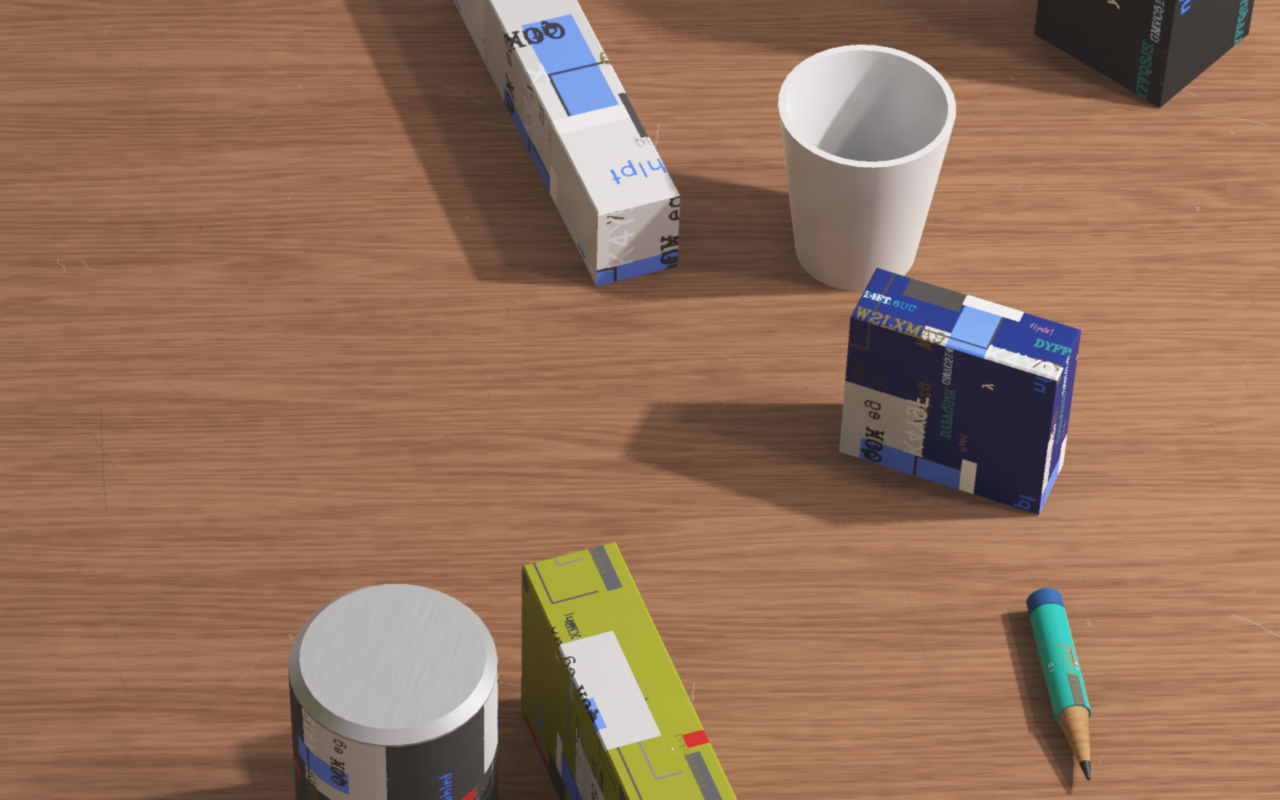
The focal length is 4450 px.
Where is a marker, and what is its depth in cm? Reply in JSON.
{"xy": [1061, 671], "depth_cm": 170.2}
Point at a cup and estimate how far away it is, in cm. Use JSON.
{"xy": [862, 159], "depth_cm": 187.1}
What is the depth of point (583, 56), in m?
1.89
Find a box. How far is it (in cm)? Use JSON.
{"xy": [958, 390], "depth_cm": 174.2}
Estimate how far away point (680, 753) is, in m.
1.58
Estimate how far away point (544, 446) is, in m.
1.79
